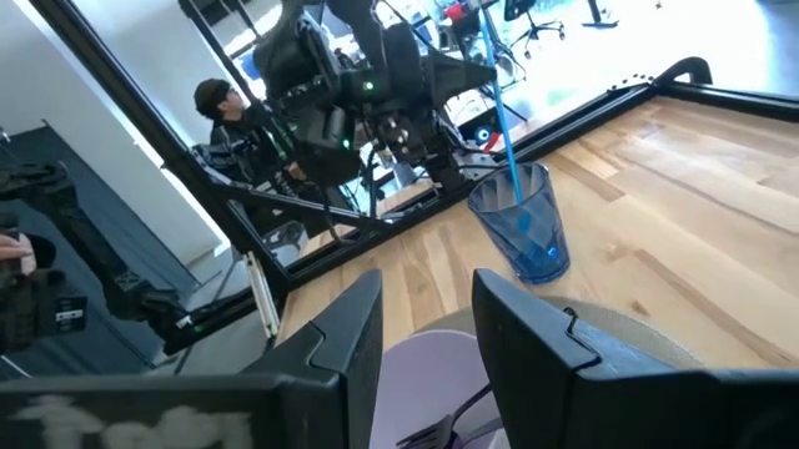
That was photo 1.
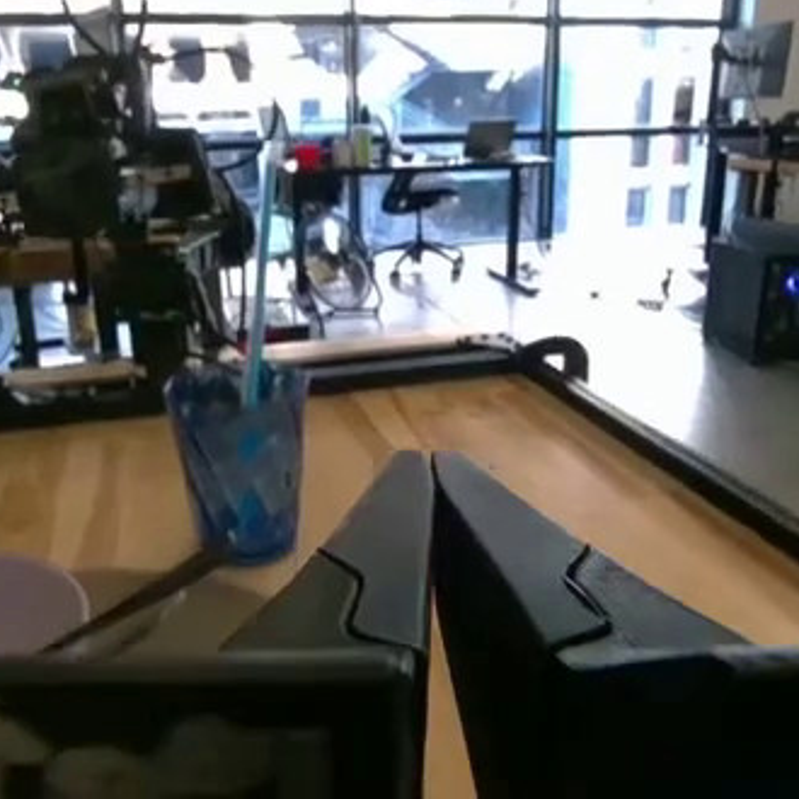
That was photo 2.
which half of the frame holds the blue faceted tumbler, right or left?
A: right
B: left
B
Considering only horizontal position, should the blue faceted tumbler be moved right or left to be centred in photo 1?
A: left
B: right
A
